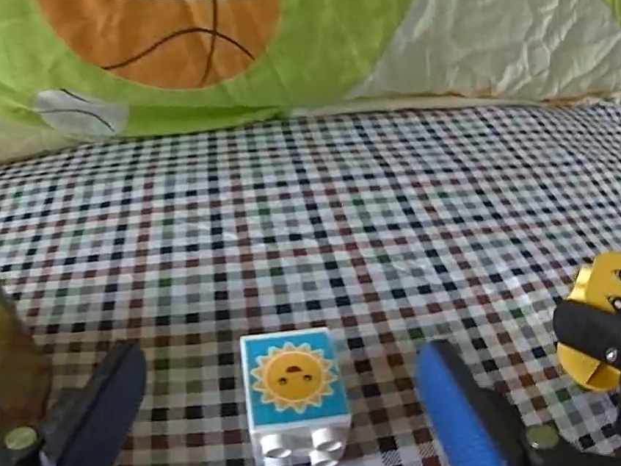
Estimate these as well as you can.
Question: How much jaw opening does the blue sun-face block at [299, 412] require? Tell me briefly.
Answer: 31 mm wide.

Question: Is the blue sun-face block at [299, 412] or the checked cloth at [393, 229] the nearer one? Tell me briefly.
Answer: Closer: the blue sun-face block

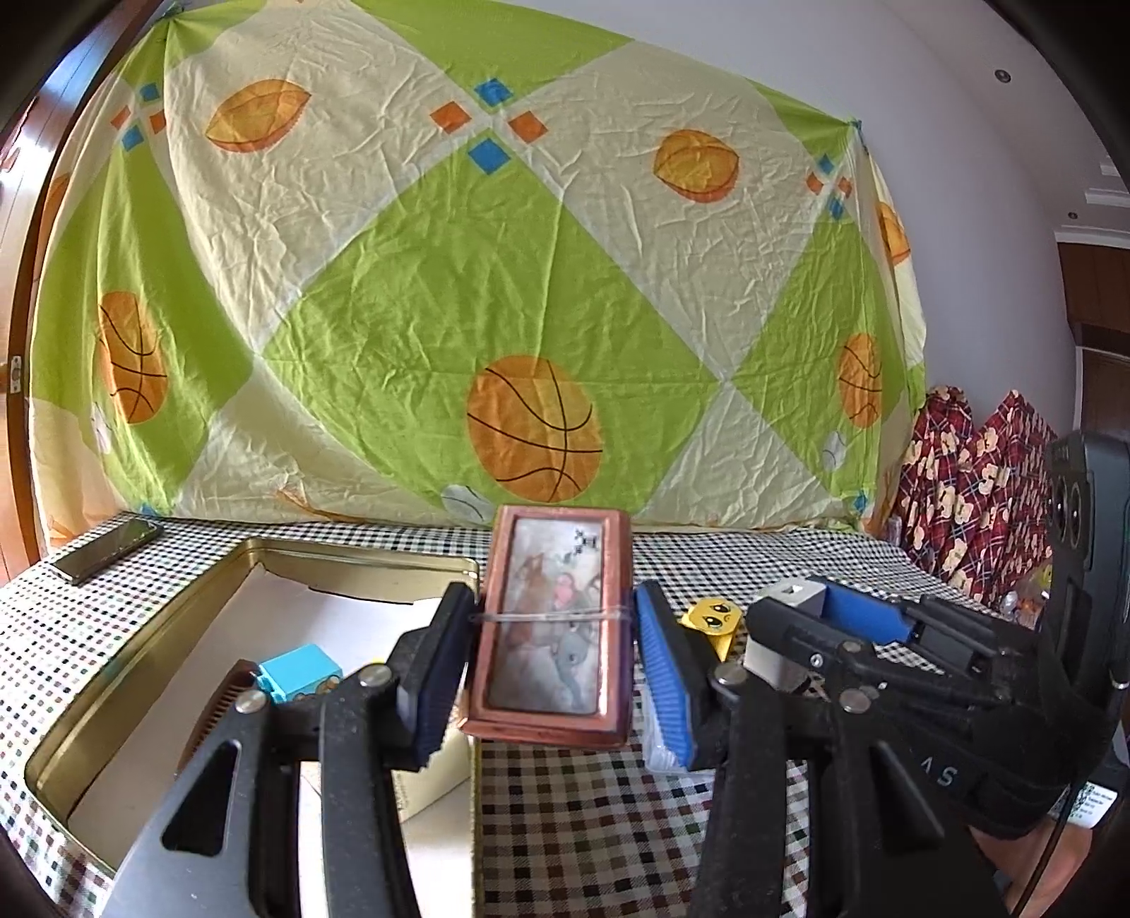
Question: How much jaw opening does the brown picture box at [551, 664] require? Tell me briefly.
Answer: 39 mm wide.

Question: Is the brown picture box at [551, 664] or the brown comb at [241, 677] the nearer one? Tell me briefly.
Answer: Closer: the brown picture box

